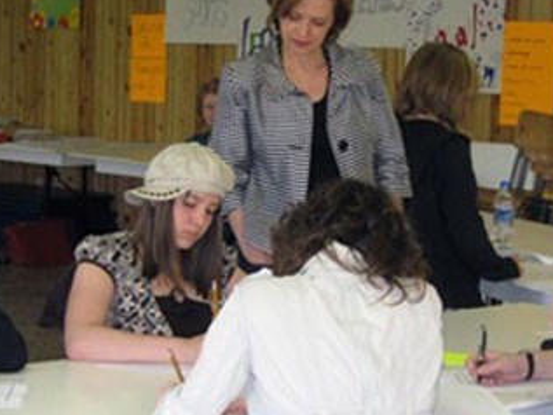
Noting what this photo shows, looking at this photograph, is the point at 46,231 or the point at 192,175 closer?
the point at 192,175

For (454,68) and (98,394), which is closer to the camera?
(98,394)

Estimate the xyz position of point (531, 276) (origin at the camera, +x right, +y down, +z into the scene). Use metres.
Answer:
(0.76, 0.20, 4.97)

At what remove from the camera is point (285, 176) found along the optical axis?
4.48 meters

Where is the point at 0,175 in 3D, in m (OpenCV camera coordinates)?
(-1.97, -0.23, 12.08)

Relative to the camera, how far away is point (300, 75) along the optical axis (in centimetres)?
450

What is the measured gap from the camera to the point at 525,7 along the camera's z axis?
8268 millimetres

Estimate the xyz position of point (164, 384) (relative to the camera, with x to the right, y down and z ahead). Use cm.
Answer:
(-23, 36, 340)

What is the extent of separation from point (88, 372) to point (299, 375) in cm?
87

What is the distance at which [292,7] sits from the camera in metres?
4.28

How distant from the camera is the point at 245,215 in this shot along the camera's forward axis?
455cm

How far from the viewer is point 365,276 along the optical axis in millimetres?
2815

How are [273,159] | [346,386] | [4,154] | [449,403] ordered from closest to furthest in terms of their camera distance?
[346,386]
[449,403]
[273,159]
[4,154]

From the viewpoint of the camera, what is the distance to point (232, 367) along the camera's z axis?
9.07ft

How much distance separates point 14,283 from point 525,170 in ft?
9.98

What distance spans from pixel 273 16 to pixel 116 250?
976 millimetres

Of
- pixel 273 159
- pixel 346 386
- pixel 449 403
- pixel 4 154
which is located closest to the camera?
pixel 346 386

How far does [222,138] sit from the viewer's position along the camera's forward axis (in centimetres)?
451

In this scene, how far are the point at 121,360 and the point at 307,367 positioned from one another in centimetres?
90

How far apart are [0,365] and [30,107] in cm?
827

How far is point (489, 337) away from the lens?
157 inches

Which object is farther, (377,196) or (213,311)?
(213,311)

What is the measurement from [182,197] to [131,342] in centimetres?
35
